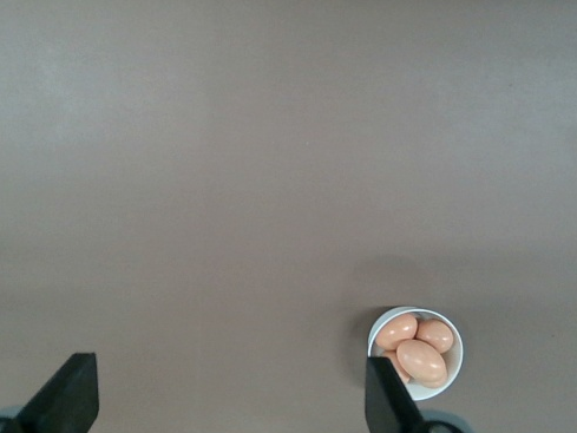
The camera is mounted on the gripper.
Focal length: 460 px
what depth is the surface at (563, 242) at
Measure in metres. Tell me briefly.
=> Measured from the camera, the surface at (563, 242) is 0.617 m away.
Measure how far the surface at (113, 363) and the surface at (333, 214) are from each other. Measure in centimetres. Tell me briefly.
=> The surface at (333, 214) lies at a distance from the surface at (113, 363) of about 35.1 cm.
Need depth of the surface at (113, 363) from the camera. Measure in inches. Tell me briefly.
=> The surface at (113, 363) is at a depth of 23.6 in.
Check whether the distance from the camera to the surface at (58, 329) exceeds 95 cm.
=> no
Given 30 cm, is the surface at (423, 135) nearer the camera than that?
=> no
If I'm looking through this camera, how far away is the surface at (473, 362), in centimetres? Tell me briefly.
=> Along the camera's viewing axis, the surface at (473, 362) is 63.4 cm out.
